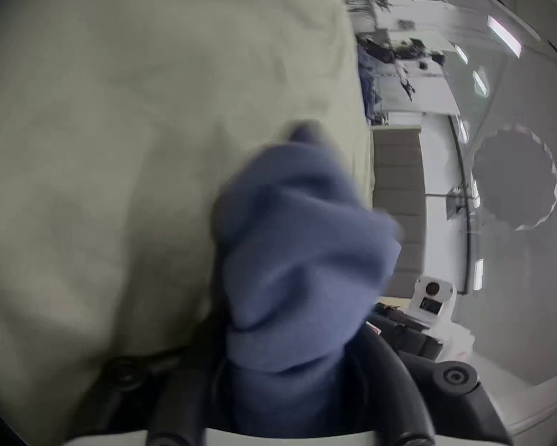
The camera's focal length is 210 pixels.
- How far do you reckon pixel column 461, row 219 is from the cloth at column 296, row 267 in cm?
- The distance of pixel column 461, row 219 from the cloth at column 296, row 267 is about 827 cm.
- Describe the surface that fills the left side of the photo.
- A pale green-beige fabric surface, like a bedsheet
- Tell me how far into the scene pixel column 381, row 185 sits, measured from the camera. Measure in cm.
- Pixel column 381, row 185 has a depth from the camera of 115 cm.
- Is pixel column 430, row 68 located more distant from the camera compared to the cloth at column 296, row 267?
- yep
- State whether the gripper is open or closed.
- The gripper looks partly closed, with soft material bunched between its fingers.
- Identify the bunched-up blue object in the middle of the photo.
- It is a piece of blue cloth.
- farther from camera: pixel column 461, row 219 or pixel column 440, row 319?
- Of the pair pixel column 461, row 219 and pixel column 440, row 319, the one farther out is pixel column 461, row 219.
